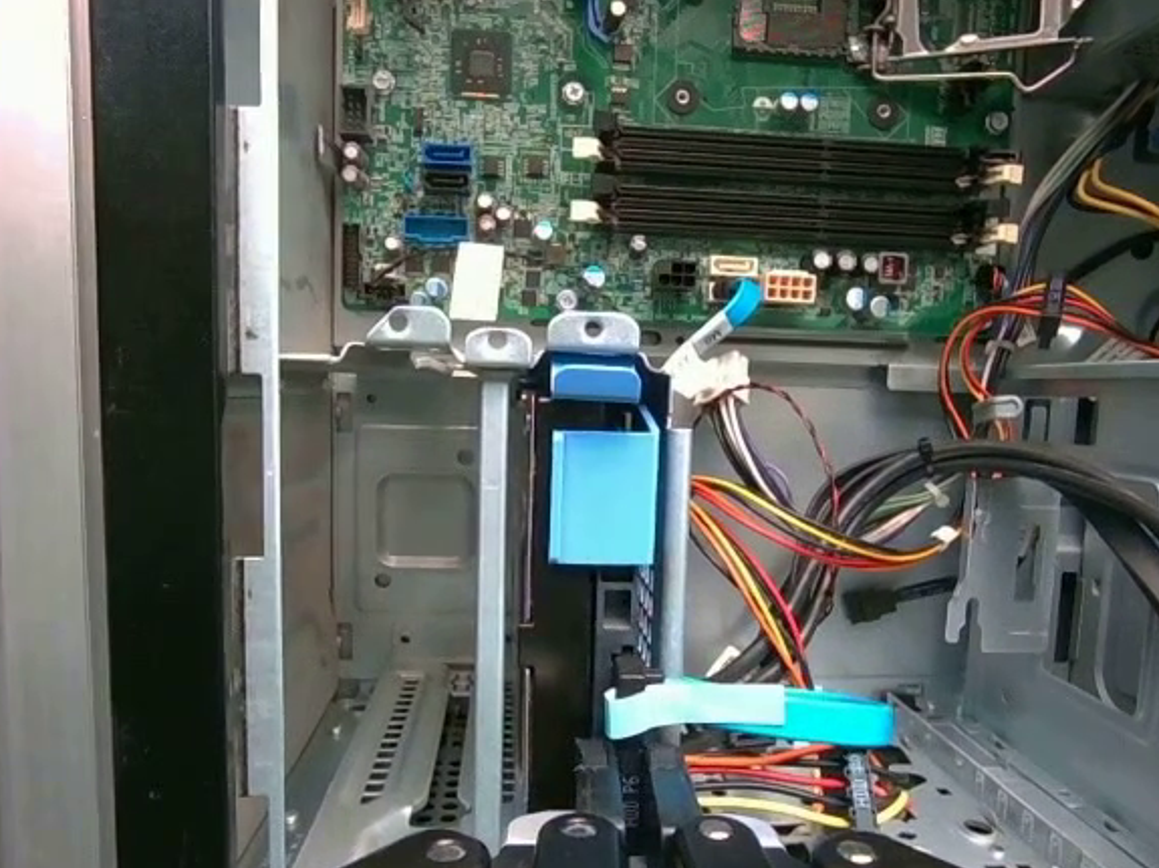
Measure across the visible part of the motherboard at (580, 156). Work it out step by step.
Actual size ≈ 23.5 cm
Opposite edges: (341, 156), (1006, 156)
Size in pixels = 1006 - 341 = 665 px
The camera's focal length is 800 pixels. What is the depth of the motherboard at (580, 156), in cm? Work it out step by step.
Distance = focal length × actual size / size in pixels = 800 × 23.5 / 665 = 28.3 cm
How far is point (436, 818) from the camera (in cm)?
19.8
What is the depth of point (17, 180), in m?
0.285
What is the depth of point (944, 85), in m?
0.290
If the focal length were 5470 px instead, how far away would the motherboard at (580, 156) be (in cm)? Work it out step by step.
Distance = focal length × actual size / size in pixels = 5470 × 23.5 / 665 = 193.3 cm
